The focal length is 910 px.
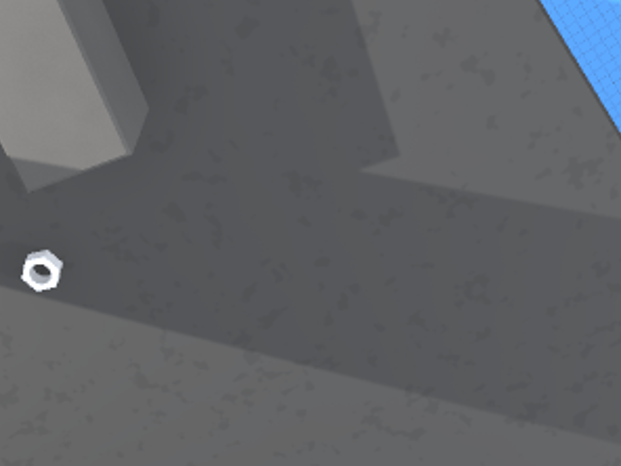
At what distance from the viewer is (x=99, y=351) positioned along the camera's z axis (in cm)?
45.0

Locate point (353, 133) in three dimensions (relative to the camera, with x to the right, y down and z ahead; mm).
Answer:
(19, -44, 414)

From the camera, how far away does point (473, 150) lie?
0.420m

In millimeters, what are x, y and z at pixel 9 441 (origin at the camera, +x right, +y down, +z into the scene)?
(-159, 110, 467)

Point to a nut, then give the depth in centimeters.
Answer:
[34,276], 42.7 centimeters

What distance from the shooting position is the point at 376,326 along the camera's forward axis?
0.453 meters

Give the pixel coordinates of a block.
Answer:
(17, 5)

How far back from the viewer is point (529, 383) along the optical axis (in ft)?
1.547

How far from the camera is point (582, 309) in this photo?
1.497 feet

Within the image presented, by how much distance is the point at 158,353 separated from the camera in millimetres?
452

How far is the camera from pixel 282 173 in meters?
0.419

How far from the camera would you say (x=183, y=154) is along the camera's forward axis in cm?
41.3
